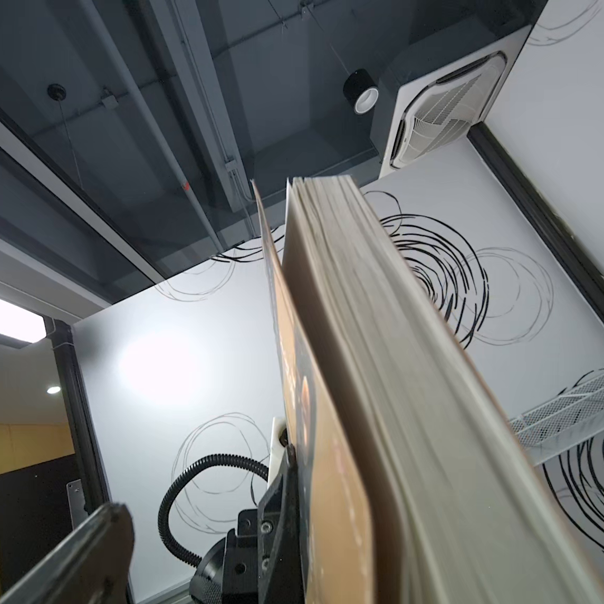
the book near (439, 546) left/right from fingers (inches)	1 right
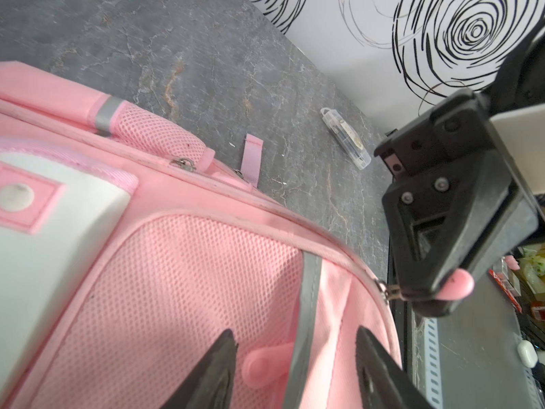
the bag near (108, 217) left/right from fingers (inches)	4 left
